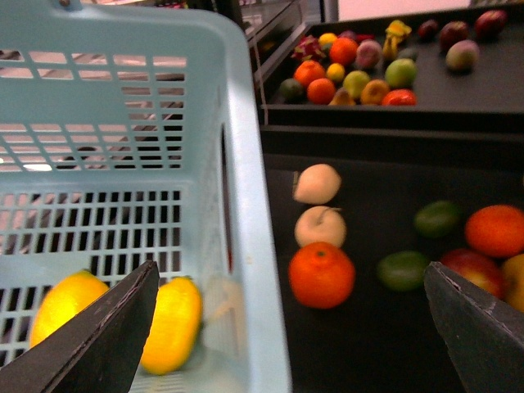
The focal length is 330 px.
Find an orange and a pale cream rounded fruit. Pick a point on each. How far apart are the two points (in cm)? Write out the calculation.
Orange: at (321, 270), depth ≈ 46.7 cm
Pale cream rounded fruit: at (321, 224), depth ≈ 57.0 cm
Offset across the image ≈ 6.1 cm
Depth offset = 57.0 - 46.7 = 10.3 cm
Straight-line distance = sqrt(offset across the image^2 + depth offset^2) = sqrt(6.1^2 + 10.3^2) = 12.0 cm
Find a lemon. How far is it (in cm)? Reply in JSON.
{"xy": [80, 288], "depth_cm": 29.1}
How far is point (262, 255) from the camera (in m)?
0.178
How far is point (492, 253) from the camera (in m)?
0.485
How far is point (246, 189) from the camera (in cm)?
19.4
